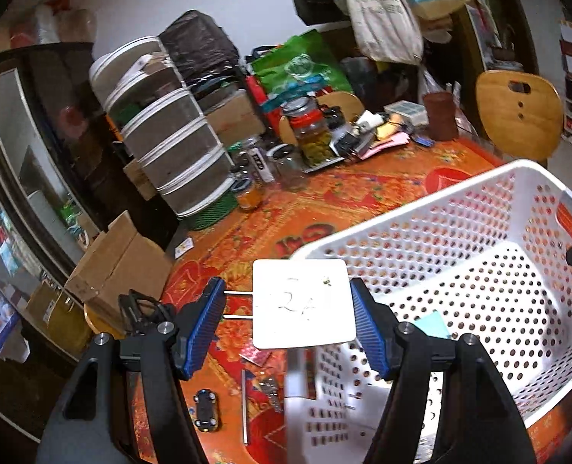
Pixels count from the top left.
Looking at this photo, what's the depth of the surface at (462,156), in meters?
The depth is 0.400 meters.
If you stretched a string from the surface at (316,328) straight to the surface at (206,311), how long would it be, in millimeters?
Around 48 millimeters.
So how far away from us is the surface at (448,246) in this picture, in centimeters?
The depth is 22.8 centimeters.
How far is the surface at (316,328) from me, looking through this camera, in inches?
3.9 inches, roughly.
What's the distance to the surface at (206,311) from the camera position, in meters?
Looks like 0.086 meters.
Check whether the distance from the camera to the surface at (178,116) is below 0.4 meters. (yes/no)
No.
